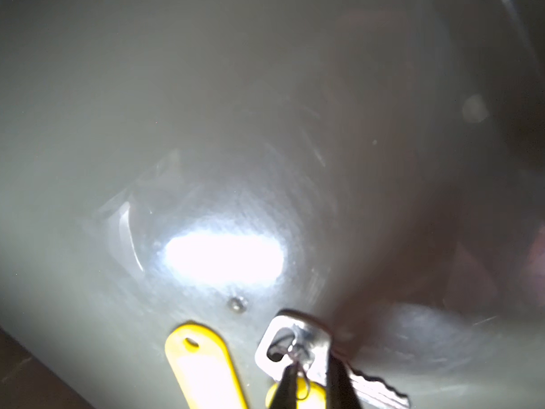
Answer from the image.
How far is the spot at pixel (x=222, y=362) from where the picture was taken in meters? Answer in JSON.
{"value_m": 0.106}

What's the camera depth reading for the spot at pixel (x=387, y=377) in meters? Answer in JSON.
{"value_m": 0.091}

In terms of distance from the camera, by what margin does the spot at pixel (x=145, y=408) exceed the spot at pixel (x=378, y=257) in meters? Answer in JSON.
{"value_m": 0.052}

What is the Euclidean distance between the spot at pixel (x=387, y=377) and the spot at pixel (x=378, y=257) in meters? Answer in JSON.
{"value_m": 0.041}

